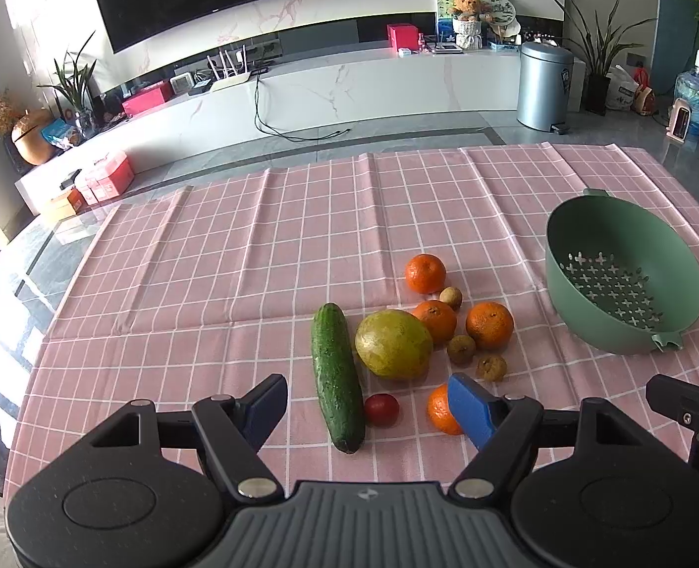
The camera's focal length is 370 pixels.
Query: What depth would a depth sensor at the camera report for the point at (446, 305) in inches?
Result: Roughly 13.7 inches.
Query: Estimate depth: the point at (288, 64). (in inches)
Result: It's roughly 62.2 inches from the lens.
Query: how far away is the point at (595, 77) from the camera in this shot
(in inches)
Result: About 56.4 inches from the camera.
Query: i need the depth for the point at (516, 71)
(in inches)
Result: Roughly 56.8 inches from the viewpoint.
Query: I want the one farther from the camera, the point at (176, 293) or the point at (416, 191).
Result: I'd go with the point at (416, 191).
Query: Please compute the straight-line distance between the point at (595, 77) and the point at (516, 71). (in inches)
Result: Best guess: 20.7 inches.
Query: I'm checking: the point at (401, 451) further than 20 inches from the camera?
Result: nope
